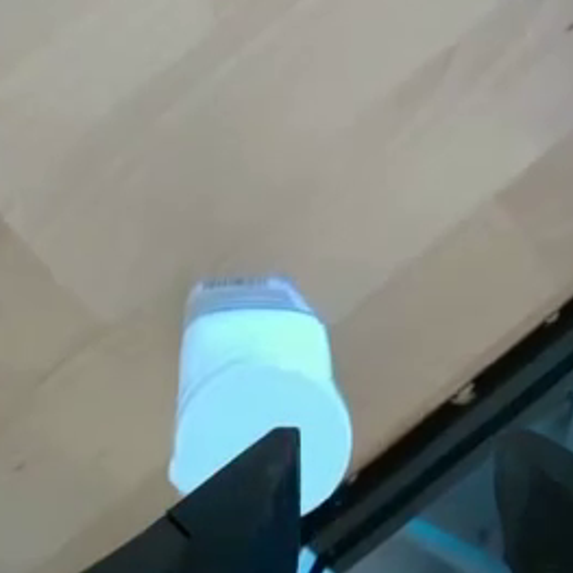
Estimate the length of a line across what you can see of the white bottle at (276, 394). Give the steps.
Actual size ≈ 3.8 cm
Endpoints: (180, 386), (345, 400)
Size in the image = √((345 − 180)² + (400 − 386)²) = 166 px
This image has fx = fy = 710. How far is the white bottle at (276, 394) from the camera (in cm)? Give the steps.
Depth = focal length × actual size ÷ size in the image = 710 × 3.8 ÷ 166 = 16.3 cm
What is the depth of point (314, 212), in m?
0.22
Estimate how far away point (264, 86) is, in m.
0.21
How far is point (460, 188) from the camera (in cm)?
22.9
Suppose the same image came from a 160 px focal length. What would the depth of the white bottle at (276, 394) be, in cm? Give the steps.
Depth = focal length × actual size ÷ size in the image = 160 × 3.8 ÷ 166 = 3.7 cm
